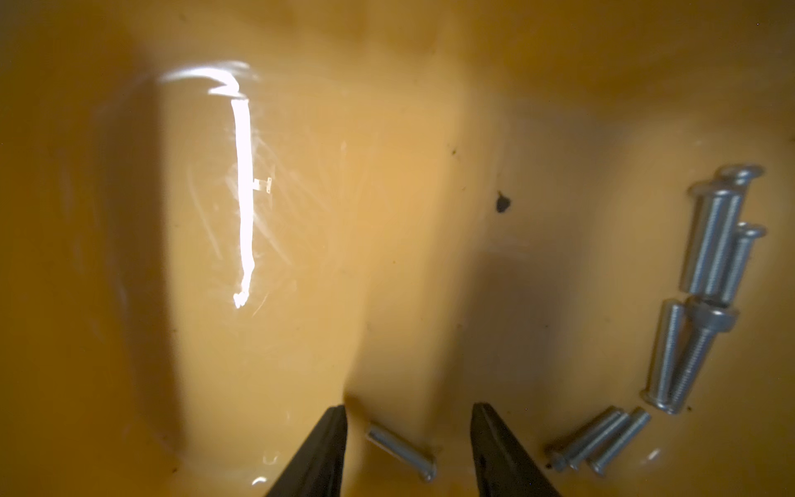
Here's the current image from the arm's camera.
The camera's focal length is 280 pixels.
up/down move to align with the screw seen at column 597, row 463 (tool frame) ... 0.03 meters down
gripper lateral delta to the screw seen at column 597, row 463 ... 0.08 meters to the right
the screw seen at column 597, row 463 depth from viewpoint ... 0.11 meters
